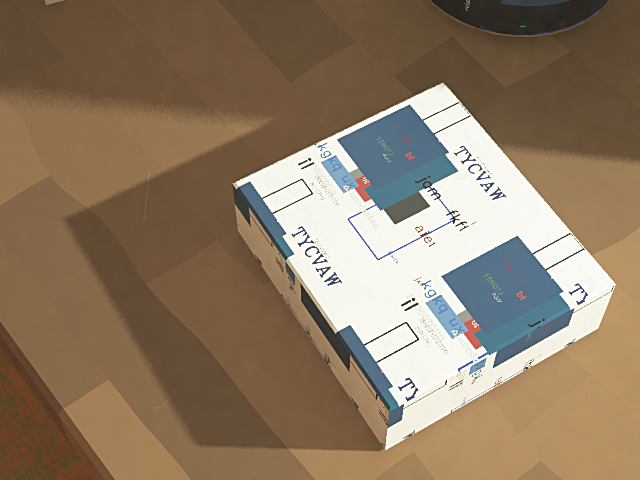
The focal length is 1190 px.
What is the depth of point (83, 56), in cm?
40.2
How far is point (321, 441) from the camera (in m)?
0.33
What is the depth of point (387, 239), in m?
0.33
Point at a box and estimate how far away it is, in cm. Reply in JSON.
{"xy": [419, 261], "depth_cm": 32.6}
